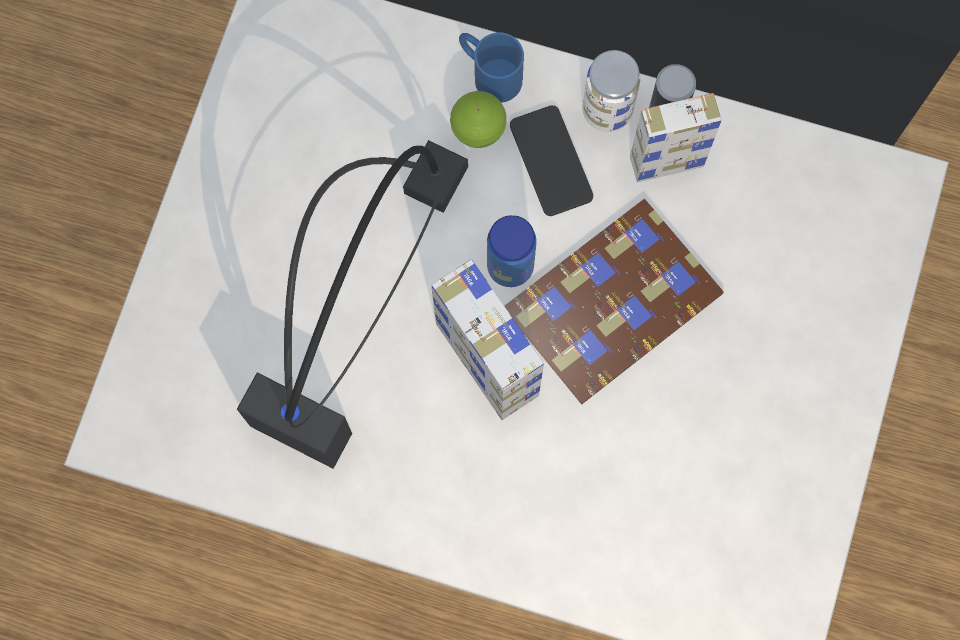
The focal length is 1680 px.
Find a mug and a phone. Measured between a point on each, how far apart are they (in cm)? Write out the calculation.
Mug: pixel (496, 64), depth ≈ 236.5 cm
Phone: pixel (551, 160), depth ≈ 232.7 cm
Offset in the image plane ≈ 15.9 cm
Depth offset = 236.5 - 232.7 = 3.8 cm
Distance = sqrt(offset in the image plane^2 + depth offset^2) = sqrt(15.9^2 + 3.8^2) = 16.3 cm
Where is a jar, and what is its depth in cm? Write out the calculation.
Position in the image: (611, 91)
Edge pixels: (586, 85), (636, 96)
Size in pixels = sqrt((636 - 586)^2 + (96 - 85)^2) = 51 px
Physical size ≈ 6.8 cm
Distance = focal length * physical size / size in pixels = 1680 * 6.8 / 51 = 224.0 cm
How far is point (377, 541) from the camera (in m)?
2.21
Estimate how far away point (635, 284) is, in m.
2.28
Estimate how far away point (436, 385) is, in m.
2.26
